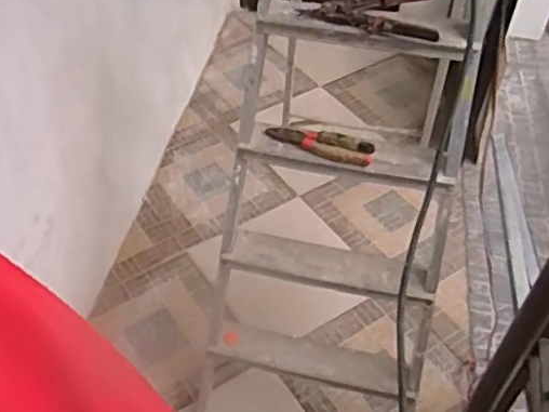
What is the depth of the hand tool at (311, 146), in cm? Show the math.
Opposite edges: (269, 127), (368, 165)
Actual size parallel to the image plane ≈ 20.1 cm
Apparent size = √((368 − 269)² + (165 − 127)²) = 106 px
Focal length ≈ 650 px
Distance from the camera = focal length × actual size ÷ apparent size = 650 × 20.1 ÷ 106 = 123.3 cm
